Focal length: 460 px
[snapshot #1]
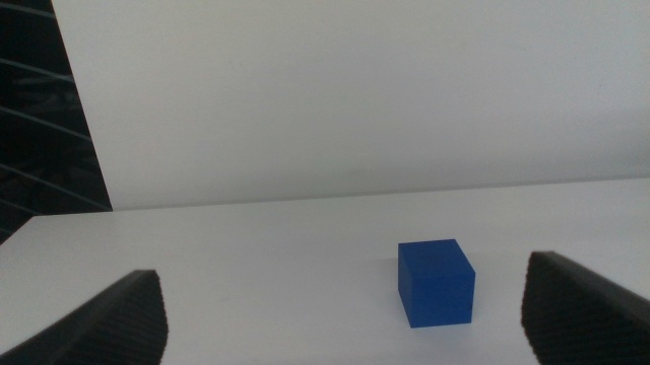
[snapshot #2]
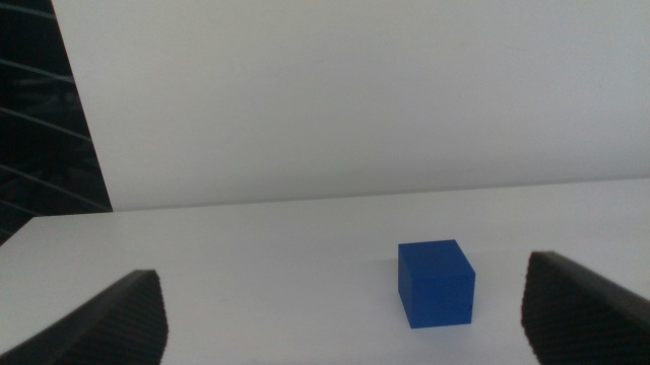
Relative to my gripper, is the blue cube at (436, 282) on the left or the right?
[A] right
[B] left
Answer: [A]
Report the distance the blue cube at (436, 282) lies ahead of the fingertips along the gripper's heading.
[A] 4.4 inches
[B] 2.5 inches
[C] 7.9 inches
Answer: [C]
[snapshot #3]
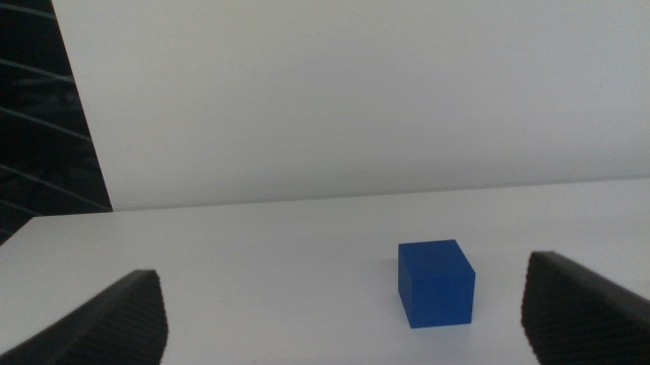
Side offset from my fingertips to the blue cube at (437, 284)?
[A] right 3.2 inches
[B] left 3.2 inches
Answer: [A]
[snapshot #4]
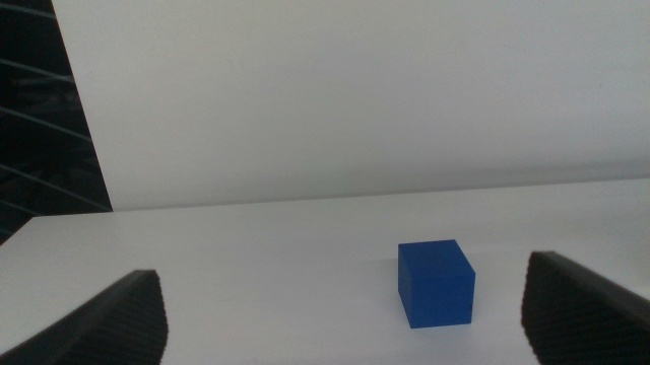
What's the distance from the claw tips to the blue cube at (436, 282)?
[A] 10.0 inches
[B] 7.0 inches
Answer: [A]
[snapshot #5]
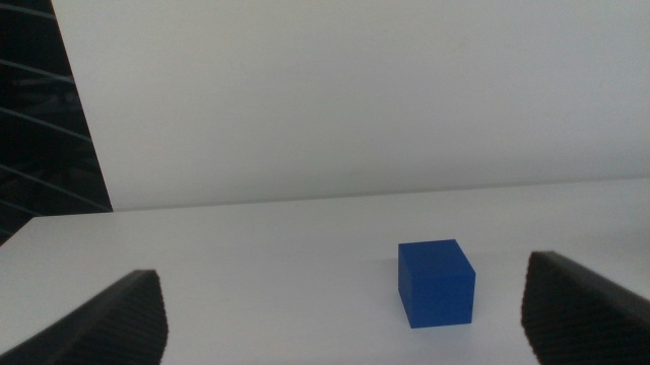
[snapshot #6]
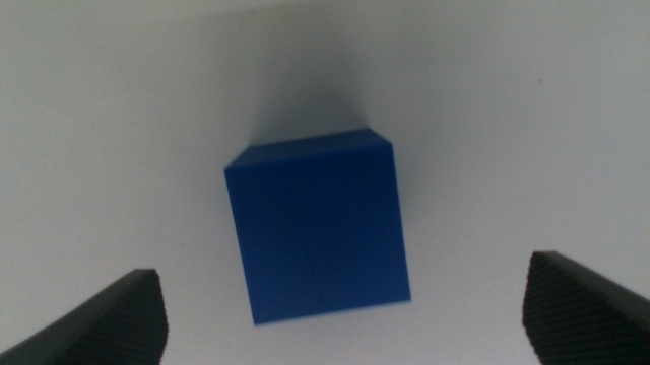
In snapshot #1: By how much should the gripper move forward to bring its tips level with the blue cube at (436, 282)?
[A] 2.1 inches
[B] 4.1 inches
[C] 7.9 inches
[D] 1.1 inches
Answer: [C]
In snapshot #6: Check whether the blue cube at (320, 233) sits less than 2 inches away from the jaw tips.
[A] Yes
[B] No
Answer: [A]
